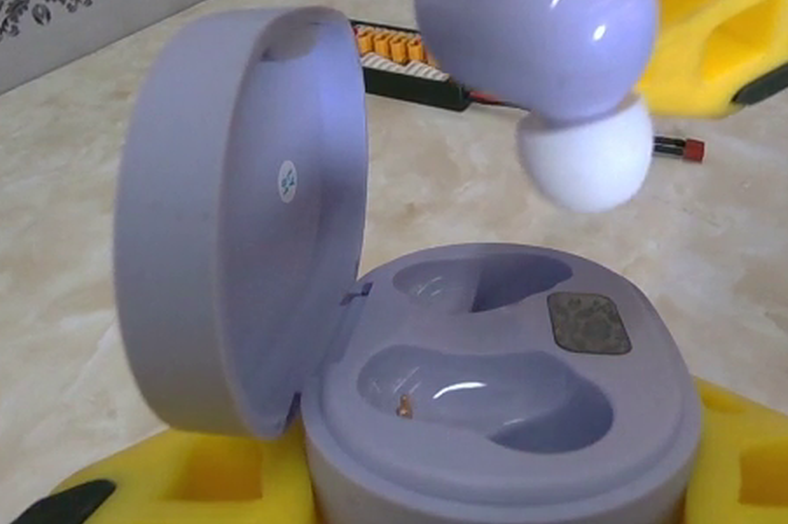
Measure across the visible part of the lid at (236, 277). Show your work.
Actual span ≈ 3.6 cm
Edge pixels: (229, 432), (250, 12)
Span in pixels = √((250 - 229)² + (432 - 12)²) = 421 px
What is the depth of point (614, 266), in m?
0.32
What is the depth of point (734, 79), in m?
0.08
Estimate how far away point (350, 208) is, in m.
0.10
